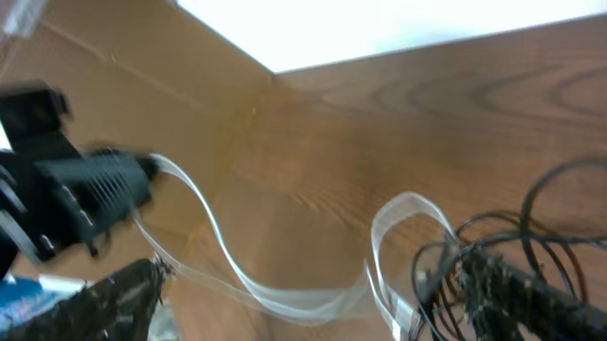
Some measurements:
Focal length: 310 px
Prompt: How far from the camera would you say the spot at pixel (x=586, y=129) is?
Response: ~12.6 in

Prompt: How far from the camera would you say the spot at pixel (x=225, y=145) is?
Response: ~39.3 in

Prompt: How far from the camera would you say the spot at pixel (x=537, y=292) is?
Response: ~2.5 in

Prompt: How far from the camera would you say the spot at pixel (x=84, y=188) is?
Response: ~8.6 in

Prompt: How far from the camera would you say the spot at pixel (x=530, y=197) is?
Response: ~13.2 in

Prompt: How far from the camera would you say the spot at pixel (x=194, y=257) is?
Response: ~36.8 in

Prompt: How far away does the spot at pixel (x=293, y=34) sit from the point where this was shot?
Response: ~28.8 in

Prompt: Can you measure the spot at pixel (x=84, y=188) to the spot at pixel (x=530, y=197)?
Response: ~16.7 in

